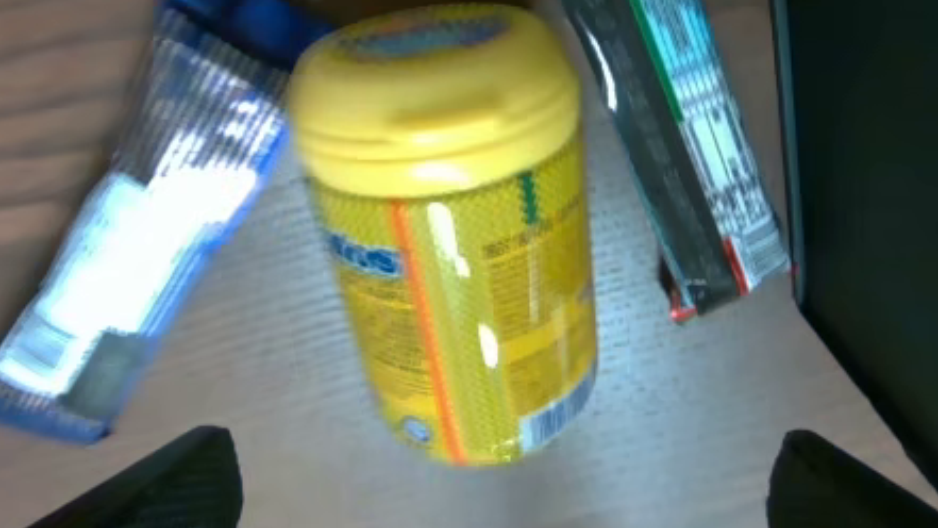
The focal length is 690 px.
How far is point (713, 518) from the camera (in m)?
0.26
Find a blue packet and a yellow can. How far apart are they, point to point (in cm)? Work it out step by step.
Blue packet: at (203, 137), depth ≈ 14.7 cm
Yellow can: at (434, 90), depth ≈ 11.6 cm
Difference across the image ≈ 5.2 cm
Depth difference = 14.7 − 11.6 = 3.1 cm
Straight-line distance = √(difference across the image² + depth difference²) = √(5.2² + 3.1²) = 6.1 cm
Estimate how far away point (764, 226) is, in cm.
17.2
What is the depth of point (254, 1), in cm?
14.7
